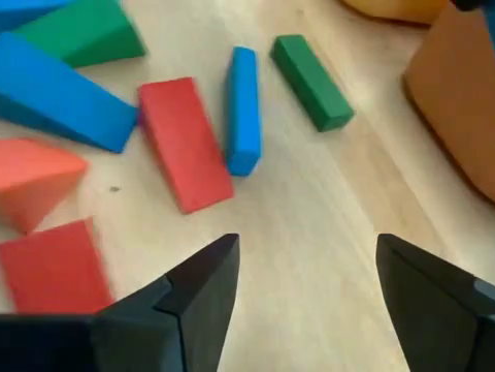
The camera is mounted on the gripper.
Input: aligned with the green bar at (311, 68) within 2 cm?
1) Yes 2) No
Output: 2)
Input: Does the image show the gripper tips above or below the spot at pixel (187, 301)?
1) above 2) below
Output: 1)
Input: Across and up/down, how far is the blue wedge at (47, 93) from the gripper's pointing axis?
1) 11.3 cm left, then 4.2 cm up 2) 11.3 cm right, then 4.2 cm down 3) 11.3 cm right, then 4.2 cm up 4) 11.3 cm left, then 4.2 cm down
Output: 1)
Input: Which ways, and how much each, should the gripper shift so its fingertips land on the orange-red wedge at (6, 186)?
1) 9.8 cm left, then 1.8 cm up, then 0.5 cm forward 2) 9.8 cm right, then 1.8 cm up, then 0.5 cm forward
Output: 1)
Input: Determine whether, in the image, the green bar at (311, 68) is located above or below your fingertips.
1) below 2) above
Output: 2)
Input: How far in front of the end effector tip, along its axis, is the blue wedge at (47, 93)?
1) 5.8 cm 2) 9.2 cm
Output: 1)
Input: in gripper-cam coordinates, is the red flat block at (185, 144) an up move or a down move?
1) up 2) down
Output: 1)
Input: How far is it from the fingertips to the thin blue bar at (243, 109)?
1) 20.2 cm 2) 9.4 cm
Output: 2)
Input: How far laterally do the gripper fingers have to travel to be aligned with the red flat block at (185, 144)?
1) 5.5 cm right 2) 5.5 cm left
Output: 2)
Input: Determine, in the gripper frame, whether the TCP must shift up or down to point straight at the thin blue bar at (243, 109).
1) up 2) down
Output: 1)
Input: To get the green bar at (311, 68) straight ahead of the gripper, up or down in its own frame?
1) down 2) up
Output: 2)
